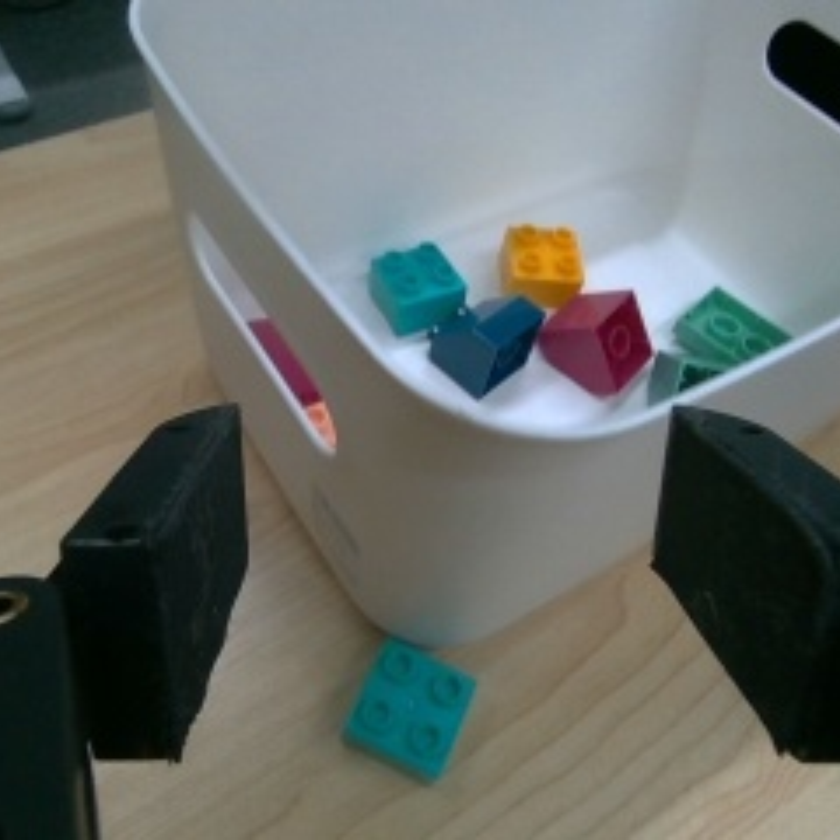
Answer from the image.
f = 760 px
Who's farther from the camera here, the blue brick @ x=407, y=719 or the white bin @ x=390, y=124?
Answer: white bin
